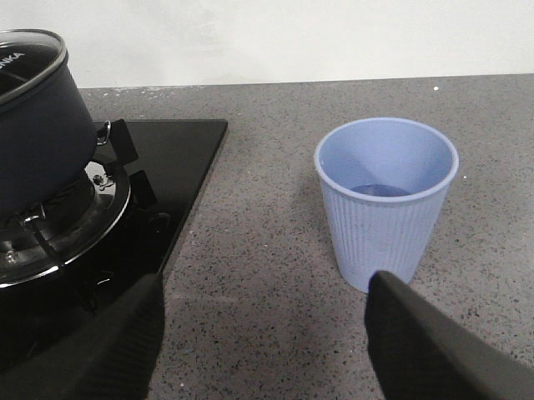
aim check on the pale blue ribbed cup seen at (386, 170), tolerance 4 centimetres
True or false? False
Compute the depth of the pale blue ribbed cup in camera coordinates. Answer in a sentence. From the viewpoint of this photo, the pale blue ribbed cup is 28.8 centimetres away.
